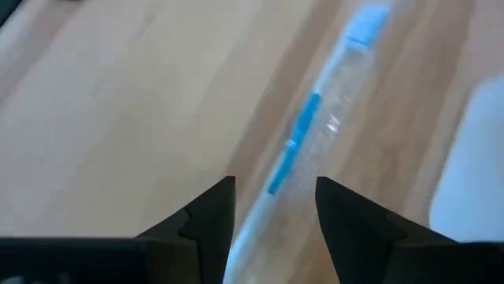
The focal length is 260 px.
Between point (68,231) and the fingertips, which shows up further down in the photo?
Point (68,231).
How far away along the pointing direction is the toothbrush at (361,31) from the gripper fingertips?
7.3 cm.
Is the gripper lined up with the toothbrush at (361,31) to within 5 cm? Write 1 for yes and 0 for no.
0
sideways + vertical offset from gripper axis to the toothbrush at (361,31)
5.6 cm right, 6.5 cm up.
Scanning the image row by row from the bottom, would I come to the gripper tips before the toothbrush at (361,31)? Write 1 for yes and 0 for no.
1.
